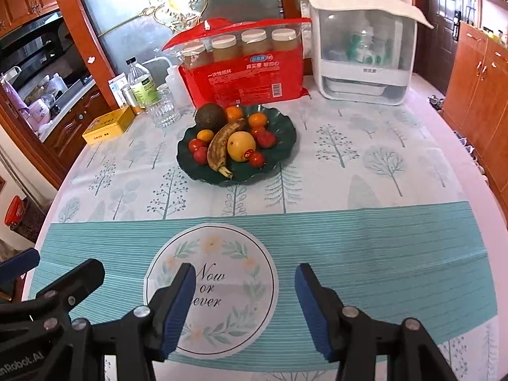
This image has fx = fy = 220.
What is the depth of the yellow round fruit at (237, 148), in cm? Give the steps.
Actual span ≈ 5.4 cm
Opposite edges: (230, 156), (251, 134)
Span in the image = √((251 − 230)² + (156 − 134)²) = 30 px
Depth = focal length × actual span / span in the image = 220 × 5.4 / 30 = 39.6 cm
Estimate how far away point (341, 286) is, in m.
0.264
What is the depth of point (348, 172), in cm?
36.2
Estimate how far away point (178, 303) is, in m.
0.082
